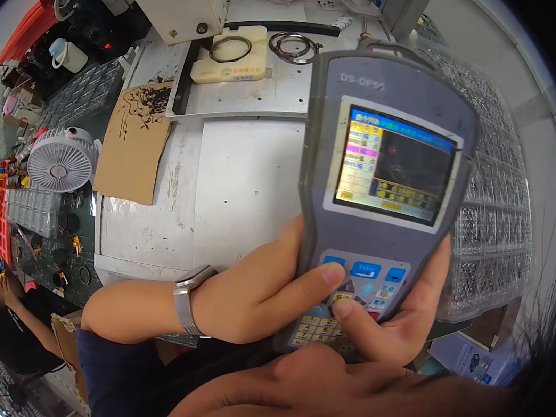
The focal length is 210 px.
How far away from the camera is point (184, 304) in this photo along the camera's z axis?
5.17 inches

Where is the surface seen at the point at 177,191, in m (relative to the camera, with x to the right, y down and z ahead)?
(-0.110, -0.020, 0.218)

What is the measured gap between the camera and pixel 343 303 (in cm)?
12.7

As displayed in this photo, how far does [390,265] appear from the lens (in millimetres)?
117

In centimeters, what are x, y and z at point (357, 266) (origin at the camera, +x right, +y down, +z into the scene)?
(4.9, 3.4, 12.1)

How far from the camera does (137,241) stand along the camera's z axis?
211 mm

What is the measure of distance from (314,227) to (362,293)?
2.36 inches

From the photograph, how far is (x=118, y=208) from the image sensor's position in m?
0.213

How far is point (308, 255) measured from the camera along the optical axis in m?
0.124

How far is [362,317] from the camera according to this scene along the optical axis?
0.382 feet

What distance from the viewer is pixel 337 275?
0.118 metres

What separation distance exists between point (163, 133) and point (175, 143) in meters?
0.020

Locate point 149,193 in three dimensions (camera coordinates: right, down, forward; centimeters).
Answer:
(-14.6, -1.9, 21.2)

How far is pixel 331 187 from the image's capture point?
0.347 ft
